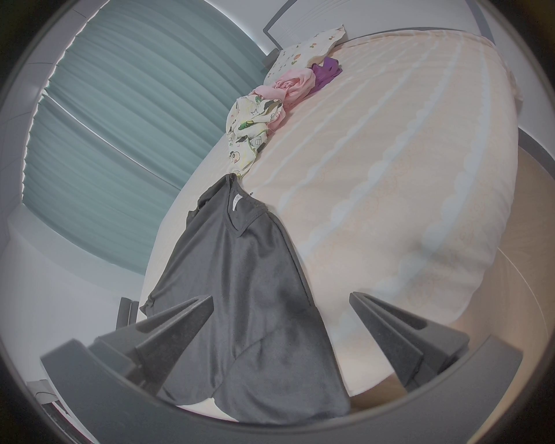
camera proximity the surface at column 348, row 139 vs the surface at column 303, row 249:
the surface at column 303, row 249
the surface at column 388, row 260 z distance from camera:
9.3 cm
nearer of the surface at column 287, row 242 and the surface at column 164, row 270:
the surface at column 287, row 242
